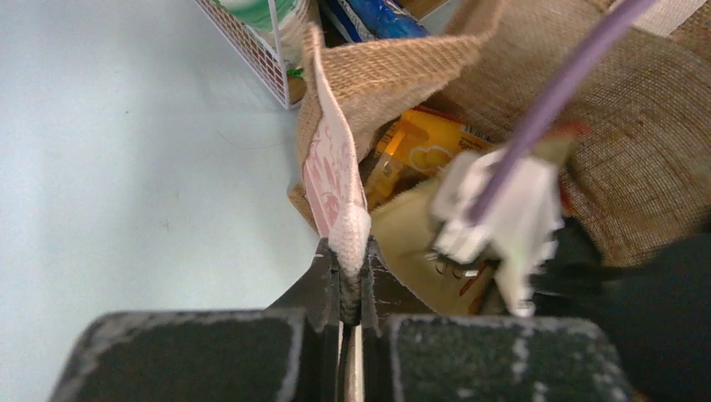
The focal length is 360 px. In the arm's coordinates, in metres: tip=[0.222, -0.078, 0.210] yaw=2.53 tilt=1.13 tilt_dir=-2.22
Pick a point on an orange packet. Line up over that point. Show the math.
Orange packet: at (419, 146)
Where the gripper would land: (354, 247)
Offset right in the picture: about 0.063 m
Offset up in the picture: about 0.099 m
Picture right, in the arm's axes = (cos(yaw), sin(yaw)) = (cos(2.53), sin(2.53)) = (-0.819, 0.574)
Picture up, in the arm's axes = (-sin(yaw), cos(yaw)) = (-0.574, -0.819)
Move = offset right * picture right + offset up * picture up = 0.063 * (-0.819, 0.574) + 0.099 * (-0.574, -0.819) = (-0.108, -0.045) m
Target = tip + move = (0.222, -0.078) + (-0.108, -0.045) = (0.114, -0.123) m
Length of the move = sqrt((-0.108)^2 + (-0.045)^2) = 0.117 m
Lined up already (within 0.02 m)? 0.117 >= 0.02, so no
